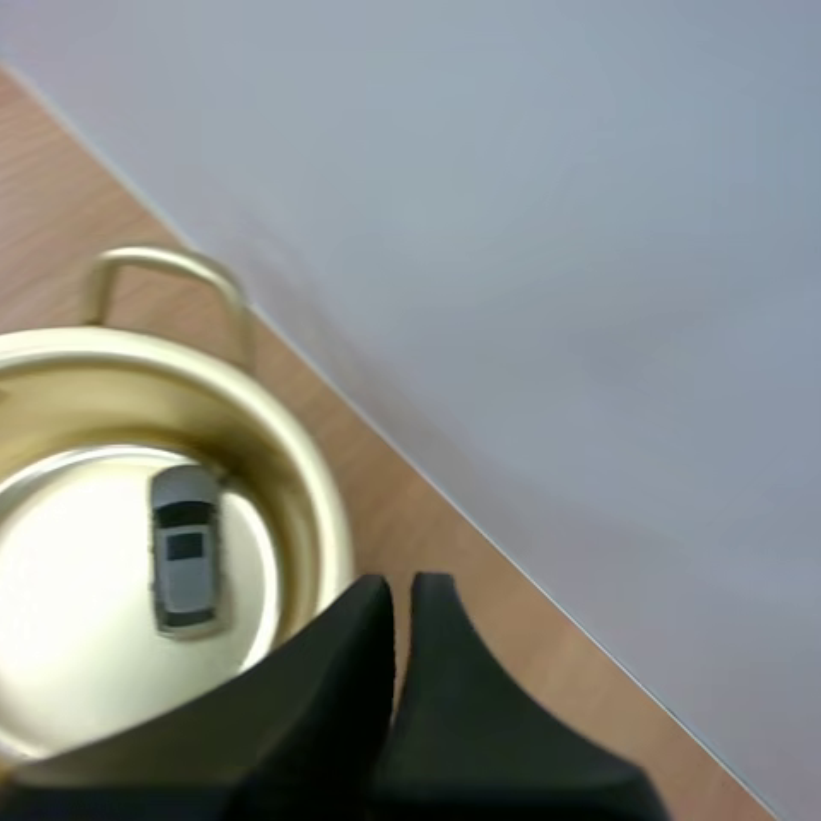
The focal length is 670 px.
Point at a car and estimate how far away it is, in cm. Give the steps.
Pixel: (185, 491)
Opposite edges: (186, 464), (186, 637)
Apparent size = 637 - 464 = 173 px
Actual size ≈ 6.7 cm
Distance = focal length × actual size / apparent size = 670 × 6.7 / 173 = 25.9 cm
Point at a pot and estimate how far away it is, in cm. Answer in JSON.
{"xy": [55, 423], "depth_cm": 22.9}
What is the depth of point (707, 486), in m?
0.18
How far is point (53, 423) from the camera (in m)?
0.23
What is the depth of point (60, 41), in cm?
25.7
